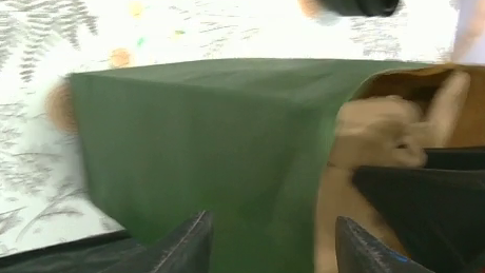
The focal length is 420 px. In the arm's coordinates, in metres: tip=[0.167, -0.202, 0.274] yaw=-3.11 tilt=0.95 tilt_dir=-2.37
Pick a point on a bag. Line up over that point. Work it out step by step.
Bag: pixel (227, 137)
Where the gripper would land: (41, 130)
Offset right in the image ≈ 0.019 m
Offset up in the image ≈ 0.021 m
Image right, in the arm's axes = (cos(yaw), sin(yaw)) = (cos(-3.11), sin(-3.11)) = (-1.000, -0.032)
Image up, in the arm's axes = (-sin(yaw), cos(yaw)) = (0.032, -1.000)
Move = offset right · image right + offset up · image up = 0.019 · (-1.000, -0.032) + 0.021 · (0.032, -1.000) = (-0.018, -0.022) m
New position = tip + move = (0.167, -0.202) + (-0.018, -0.022) = (0.149, -0.224) m
Length of the move = √((-0.018)² + (-0.022)²) = 0.028 m
Lined up before the move (within 0.02 m)? 0.028 ≥ 0.02, so no
